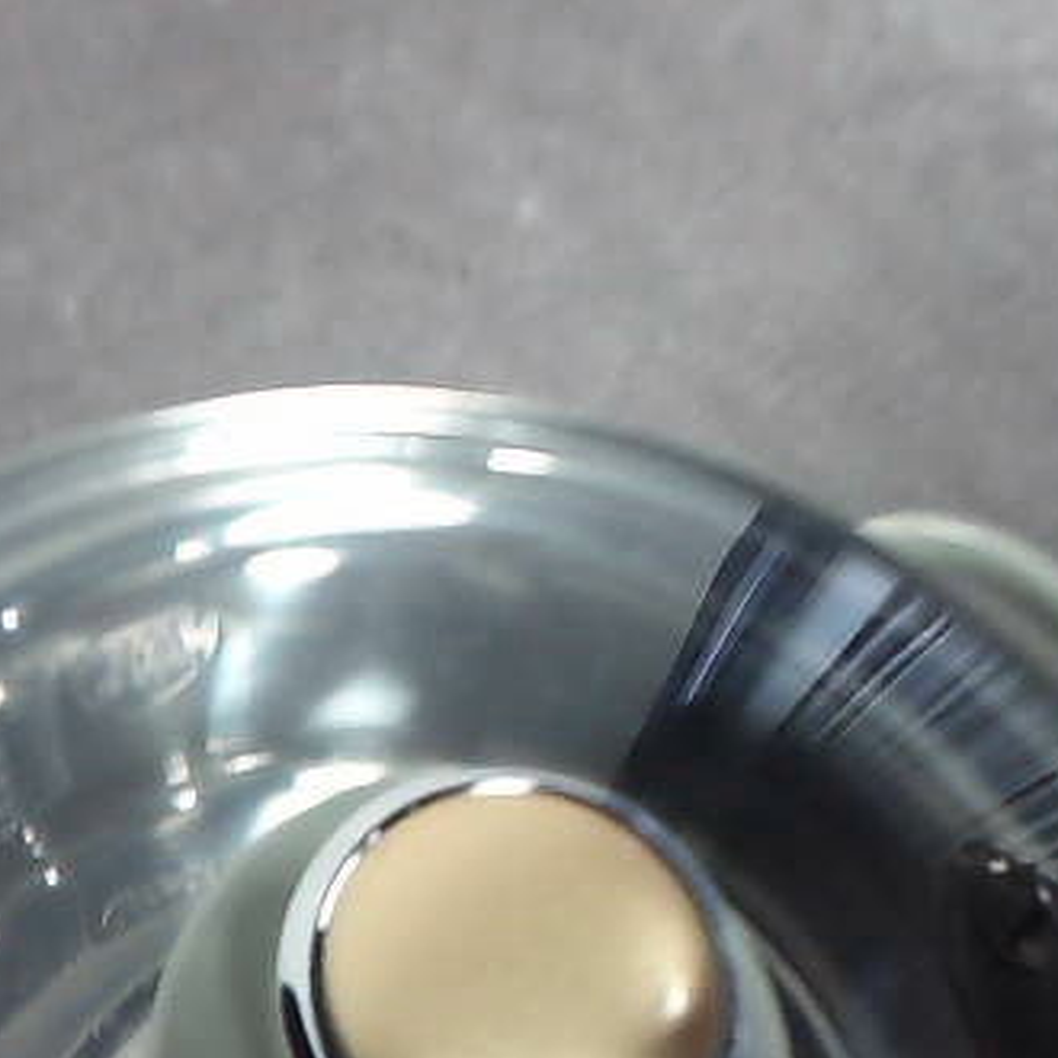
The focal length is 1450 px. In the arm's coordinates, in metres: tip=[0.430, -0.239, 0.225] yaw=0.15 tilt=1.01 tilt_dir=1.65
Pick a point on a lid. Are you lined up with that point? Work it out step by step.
Lid: at (453, 796)
Where the gripper would land if it went straight down: (442, 968)
Offset right in the image: about 0.002 m
Offset up in the image: about 0.019 m
Image right, in the arm's axes = (cos(yaw), sin(yaw)) = (cos(0.15), sin(0.15)) = (0.989, 0.149)
Image up, in the arm's axes = (-sin(yaw), cos(yaw)) = (-0.149, 0.989)
Move = offset right * image right + offset up * image up = 0.002 * (0.989, 0.149) + 0.019 * (-0.149, 0.989) = (-0.001, 0.019) m
Target = tip + move = (0.430, -0.239) + (-0.001, 0.019) = (0.429, -0.220) m
Distance to move = sqrt((-0.001)^2 + 0.019^2) = 0.019 m
Lined up (within 0.02 m)? 0.019 < 0.02, so yes
